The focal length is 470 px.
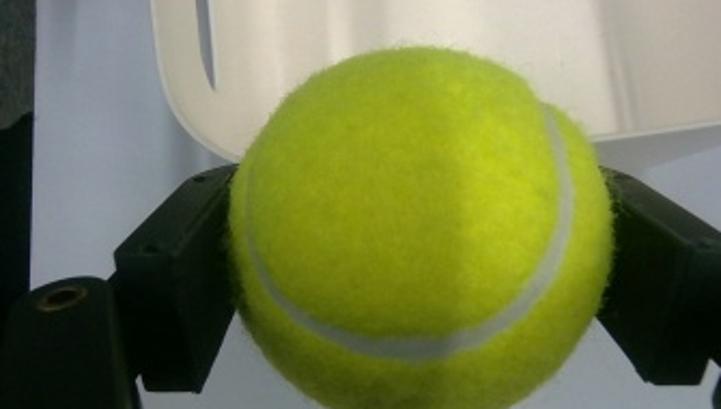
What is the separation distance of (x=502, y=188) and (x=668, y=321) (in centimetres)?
3.6

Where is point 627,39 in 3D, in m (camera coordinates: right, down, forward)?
(0.167, -0.103, 0.286)

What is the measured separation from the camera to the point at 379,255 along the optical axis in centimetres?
6.6

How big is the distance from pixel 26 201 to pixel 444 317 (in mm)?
400

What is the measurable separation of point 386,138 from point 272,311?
0.033 m

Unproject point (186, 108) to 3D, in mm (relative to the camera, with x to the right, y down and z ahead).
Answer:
(-52, -29, 140)

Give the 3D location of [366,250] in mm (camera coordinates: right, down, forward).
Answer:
(1, 7, 67)

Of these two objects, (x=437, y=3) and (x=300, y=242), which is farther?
(x=437, y=3)

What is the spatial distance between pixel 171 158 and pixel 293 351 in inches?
9.46

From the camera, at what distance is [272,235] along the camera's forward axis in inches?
2.87

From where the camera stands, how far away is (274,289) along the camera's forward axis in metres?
0.074

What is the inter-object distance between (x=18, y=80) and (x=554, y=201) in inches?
48.18

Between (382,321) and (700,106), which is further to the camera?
(700,106)

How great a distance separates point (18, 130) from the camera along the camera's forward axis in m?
0.385

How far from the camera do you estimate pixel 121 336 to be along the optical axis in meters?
0.064

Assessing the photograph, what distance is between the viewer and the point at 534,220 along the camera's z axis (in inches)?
2.69

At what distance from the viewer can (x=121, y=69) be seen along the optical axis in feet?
0.964

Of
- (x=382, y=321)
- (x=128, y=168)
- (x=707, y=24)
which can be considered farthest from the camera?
(x=128, y=168)

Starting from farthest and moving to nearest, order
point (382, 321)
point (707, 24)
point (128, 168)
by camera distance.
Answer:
point (128, 168), point (707, 24), point (382, 321)

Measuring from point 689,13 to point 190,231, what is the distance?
293mm

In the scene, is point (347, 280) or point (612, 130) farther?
point (612, 130)

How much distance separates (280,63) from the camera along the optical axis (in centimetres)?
28.5

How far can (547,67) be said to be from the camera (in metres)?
0.290
